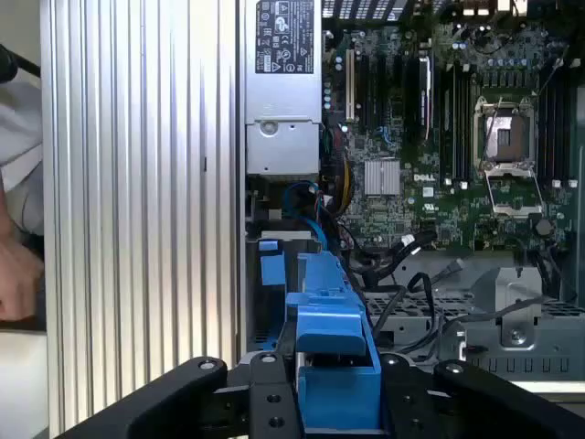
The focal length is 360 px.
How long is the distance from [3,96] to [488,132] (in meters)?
0.746

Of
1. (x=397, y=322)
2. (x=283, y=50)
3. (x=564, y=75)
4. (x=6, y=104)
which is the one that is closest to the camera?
(x=283, y=50)

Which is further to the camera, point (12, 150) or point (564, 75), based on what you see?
point (12, 150)

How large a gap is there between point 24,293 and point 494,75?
2.333 ft

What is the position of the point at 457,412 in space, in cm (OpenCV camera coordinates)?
(4.9, 5.6, 10.6)

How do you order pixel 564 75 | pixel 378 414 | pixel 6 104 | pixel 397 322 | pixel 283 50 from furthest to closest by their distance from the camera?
pixel 6 104
pixel 564 75
pixel 397 322
pixel 283 50
pixel 378 414

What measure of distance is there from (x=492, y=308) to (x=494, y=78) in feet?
0.912

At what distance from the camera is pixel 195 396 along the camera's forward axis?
0.327 ft

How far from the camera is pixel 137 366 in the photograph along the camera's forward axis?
0.491 metres

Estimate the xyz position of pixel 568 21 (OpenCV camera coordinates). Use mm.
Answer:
(337, -248, 440)

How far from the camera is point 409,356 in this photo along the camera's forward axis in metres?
0.371

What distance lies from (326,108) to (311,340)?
378mm

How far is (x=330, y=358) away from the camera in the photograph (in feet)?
0.381

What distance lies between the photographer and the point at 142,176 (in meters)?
0.482

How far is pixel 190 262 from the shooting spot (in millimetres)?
487

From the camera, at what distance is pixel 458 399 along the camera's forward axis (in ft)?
0.347

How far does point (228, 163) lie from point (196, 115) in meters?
0.077

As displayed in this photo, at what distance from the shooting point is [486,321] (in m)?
0.379

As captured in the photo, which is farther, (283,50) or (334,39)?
(334,39)

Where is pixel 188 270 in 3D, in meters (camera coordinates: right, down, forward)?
(-0.141, 0.062, 0.486)

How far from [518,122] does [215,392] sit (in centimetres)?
49.0

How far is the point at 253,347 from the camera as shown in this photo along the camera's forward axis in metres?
0.360

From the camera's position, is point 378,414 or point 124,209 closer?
point 378,414
